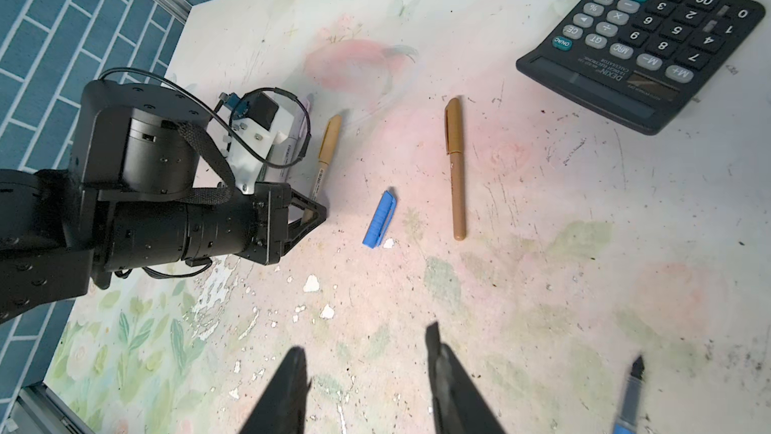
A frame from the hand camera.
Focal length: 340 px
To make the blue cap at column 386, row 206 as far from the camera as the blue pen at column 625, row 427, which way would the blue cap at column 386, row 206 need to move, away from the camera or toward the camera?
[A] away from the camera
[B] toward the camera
[B] toward the camera

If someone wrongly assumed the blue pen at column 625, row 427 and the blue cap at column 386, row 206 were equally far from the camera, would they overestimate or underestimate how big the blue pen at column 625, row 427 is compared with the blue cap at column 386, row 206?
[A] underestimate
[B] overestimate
[B] overestimate

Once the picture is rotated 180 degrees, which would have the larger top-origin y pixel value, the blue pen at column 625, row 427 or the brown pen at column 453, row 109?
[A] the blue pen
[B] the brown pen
[B] the brown pen

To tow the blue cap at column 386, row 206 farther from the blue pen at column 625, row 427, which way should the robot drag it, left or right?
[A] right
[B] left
[B] left

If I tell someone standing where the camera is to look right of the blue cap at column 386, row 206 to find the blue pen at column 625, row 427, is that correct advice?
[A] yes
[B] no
[A] yes

